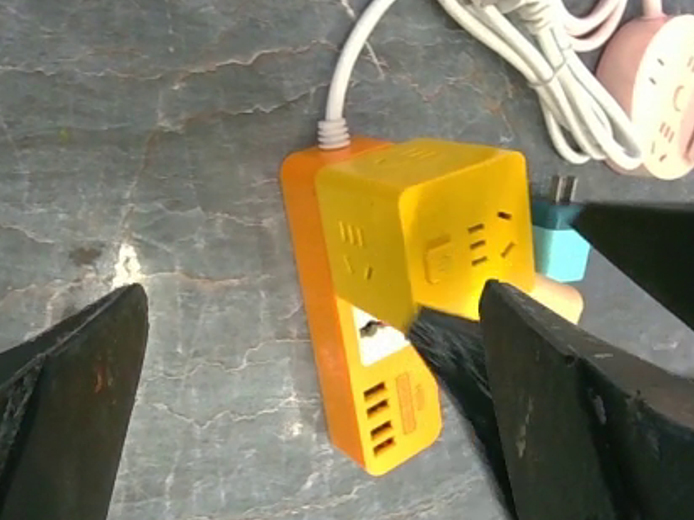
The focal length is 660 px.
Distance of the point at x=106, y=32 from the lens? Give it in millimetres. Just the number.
236

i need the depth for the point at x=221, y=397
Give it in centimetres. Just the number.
30.4

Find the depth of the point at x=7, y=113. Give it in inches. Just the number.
8.8

